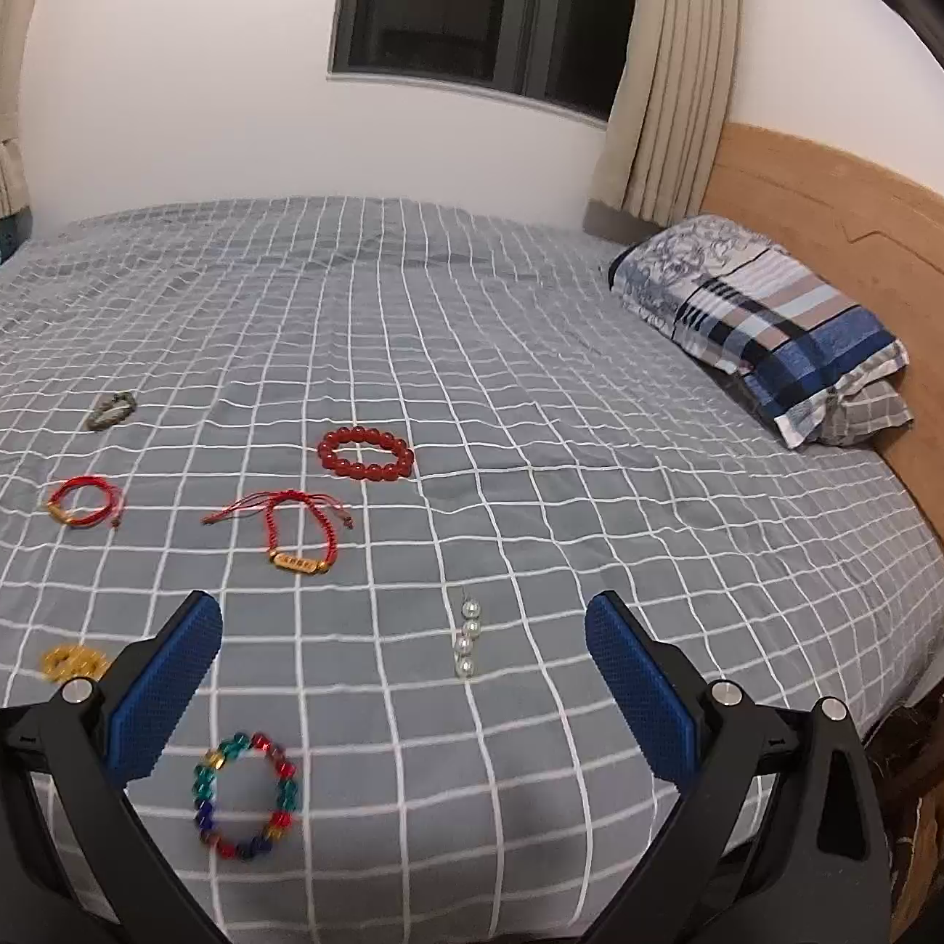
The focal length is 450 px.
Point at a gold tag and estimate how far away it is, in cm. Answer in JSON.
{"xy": [301, 565], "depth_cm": 29.6}
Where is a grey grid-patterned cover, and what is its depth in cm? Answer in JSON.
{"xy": [584, 460], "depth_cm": 40.4}
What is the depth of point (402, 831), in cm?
17.4
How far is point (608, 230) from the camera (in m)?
1.126
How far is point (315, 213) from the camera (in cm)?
94.6
